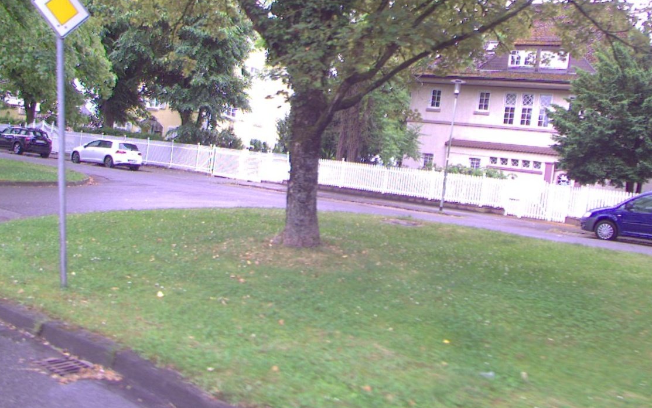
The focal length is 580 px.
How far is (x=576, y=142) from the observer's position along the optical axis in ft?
74.2

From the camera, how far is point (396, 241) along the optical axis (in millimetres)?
11235

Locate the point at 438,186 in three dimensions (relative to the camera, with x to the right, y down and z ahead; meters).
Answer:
(5.12, -0.78, 25.98)

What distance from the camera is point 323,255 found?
8807 mm

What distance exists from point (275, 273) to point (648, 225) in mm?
14167

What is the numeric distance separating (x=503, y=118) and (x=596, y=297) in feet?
83.8

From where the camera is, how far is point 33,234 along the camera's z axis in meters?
8.54

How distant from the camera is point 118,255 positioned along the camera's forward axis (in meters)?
7.82

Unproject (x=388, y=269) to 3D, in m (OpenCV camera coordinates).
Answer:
(0.92, 0.91, 8.36)

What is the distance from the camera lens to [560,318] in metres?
6.44

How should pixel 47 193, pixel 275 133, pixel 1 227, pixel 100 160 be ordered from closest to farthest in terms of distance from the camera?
pixel 1 227, pixel 47 193, pixel 100 160, pixel 275 133

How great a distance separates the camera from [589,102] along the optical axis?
22.5m

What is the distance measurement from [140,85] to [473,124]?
2438 cm

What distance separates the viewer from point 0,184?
15979 millimetres

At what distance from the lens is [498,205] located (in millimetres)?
25182

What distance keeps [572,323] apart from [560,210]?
18.9 metres

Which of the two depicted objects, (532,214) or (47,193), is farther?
(532,214)

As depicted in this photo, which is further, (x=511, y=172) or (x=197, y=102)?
(x=197, y=102)

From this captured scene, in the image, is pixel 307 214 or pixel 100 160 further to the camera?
pixel 100 160

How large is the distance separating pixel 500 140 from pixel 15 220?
26.2 metres

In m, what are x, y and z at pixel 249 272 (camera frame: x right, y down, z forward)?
(-0.97, 0.85, 7.53)

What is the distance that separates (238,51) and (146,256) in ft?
92.3

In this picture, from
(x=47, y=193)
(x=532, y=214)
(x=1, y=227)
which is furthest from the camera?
(x=532, y=214)
